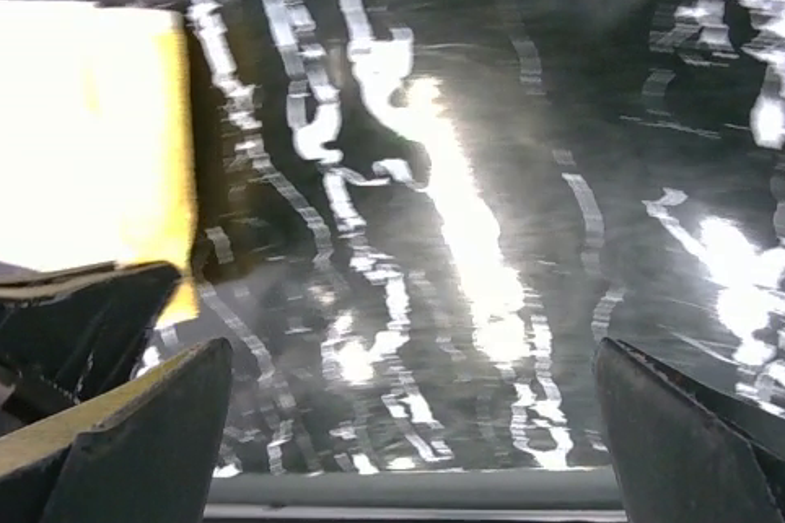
**Question:** L/R offset to the small soft yellow towel near [41, 121] from the tips?
**Answer:** 18.5 cm left

**Question:** Along the gripper's forward direction, how far do the fingertips have left to the small soft yellow towel near [41, 121]?
**Answer:** Roughly 17.9 cm

